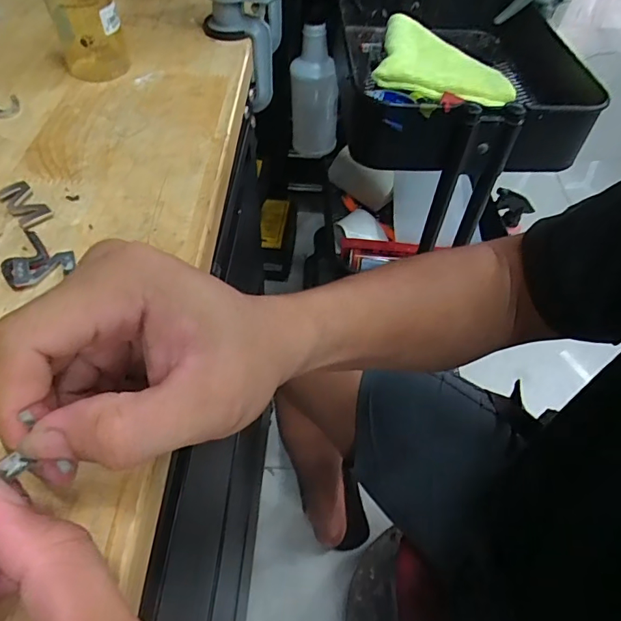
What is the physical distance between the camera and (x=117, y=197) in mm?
312

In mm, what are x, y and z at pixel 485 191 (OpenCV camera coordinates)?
(222, -151, 604)

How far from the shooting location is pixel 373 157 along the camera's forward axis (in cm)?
56.9

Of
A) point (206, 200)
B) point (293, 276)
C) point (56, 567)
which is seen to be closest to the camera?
point (56, 567)

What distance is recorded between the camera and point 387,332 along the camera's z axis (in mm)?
292

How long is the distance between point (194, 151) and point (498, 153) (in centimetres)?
37.9

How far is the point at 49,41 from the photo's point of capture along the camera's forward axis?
1.380ft

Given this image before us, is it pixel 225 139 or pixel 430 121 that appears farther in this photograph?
pixel 430 121

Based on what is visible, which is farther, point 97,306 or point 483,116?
point 483,116

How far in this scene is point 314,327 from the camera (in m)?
0.239

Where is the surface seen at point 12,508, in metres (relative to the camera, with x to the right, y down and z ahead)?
(-0.088, 0.058, 0.142)

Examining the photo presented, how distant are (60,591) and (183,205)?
23.2 cm

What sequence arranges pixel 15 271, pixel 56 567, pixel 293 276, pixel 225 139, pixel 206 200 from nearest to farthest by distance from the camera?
pixel 56 567 < pixel 15 271 < pixel 206 200 < pixel 225 139 < pixel 293 276

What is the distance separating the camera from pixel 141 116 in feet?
1.202

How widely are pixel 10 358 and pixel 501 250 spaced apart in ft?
1.075

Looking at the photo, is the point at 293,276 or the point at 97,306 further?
the point at 293,276

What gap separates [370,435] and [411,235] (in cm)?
44.6

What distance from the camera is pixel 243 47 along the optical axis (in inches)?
17.65

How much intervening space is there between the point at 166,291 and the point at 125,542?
0.105 meters

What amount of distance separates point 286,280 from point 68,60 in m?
0.975

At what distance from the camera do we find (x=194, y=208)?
30.8cm

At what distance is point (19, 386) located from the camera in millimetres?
152

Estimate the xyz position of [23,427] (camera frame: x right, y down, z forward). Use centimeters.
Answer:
(-9.3, 3.8, 15.5)
